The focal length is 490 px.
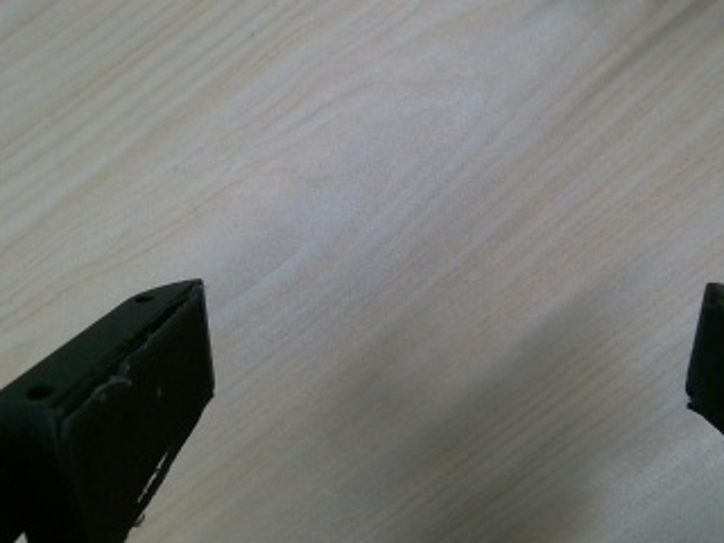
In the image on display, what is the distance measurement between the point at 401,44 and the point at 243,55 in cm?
5.0

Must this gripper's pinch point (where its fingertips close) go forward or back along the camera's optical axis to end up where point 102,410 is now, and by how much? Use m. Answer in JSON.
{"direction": "back", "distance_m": 0.048}

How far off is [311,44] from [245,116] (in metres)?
0.030

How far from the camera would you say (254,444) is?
0.447 feet

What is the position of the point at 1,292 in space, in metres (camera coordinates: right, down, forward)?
(-0.111, 0.007, 0.162)

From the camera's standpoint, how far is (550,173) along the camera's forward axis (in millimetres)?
128

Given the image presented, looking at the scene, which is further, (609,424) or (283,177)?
(283,177)

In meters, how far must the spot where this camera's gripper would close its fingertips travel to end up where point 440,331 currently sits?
0.019

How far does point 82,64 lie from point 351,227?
108 mm

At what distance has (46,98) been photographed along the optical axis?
0.170 m

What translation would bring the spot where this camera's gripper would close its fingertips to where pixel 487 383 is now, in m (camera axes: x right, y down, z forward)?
(0.013, 0.021, 0.012)

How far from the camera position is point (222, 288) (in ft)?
0.476

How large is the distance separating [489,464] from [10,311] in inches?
5.90

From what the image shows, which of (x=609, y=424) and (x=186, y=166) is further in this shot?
(x=186, y=166)

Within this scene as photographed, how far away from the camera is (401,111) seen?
0.460ft

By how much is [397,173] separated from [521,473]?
8.6 cm

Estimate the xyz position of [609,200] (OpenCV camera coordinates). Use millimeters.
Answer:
(65, -19, 123)

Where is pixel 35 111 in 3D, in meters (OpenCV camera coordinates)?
(-0.106, -0.052, 0.170)

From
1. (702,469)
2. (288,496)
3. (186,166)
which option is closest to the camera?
(702,469)

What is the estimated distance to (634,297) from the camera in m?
0.118

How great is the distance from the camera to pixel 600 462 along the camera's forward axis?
0.115 m

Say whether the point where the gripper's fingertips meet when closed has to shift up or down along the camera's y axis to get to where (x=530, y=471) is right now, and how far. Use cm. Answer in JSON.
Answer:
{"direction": "down", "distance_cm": 4.2}

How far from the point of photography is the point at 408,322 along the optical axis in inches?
5.17

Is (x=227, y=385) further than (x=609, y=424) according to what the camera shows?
Yes

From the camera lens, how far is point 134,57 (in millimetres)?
164

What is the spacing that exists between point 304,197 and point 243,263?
0.085 feet

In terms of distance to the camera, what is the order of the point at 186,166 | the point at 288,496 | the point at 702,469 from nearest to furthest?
the point at 702,469 → the point at 288,496 → the point at 186,166
